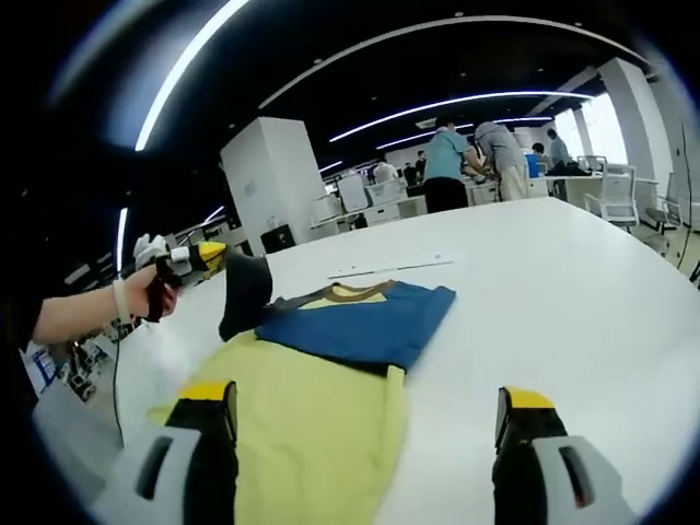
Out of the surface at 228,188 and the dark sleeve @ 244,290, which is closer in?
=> The dark sleeve @ 244,290.
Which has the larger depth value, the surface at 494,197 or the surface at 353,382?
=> The surface at 494,197.
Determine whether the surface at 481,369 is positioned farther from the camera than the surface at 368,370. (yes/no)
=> No.
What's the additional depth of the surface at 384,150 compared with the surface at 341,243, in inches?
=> Approximately 176.3 inches.
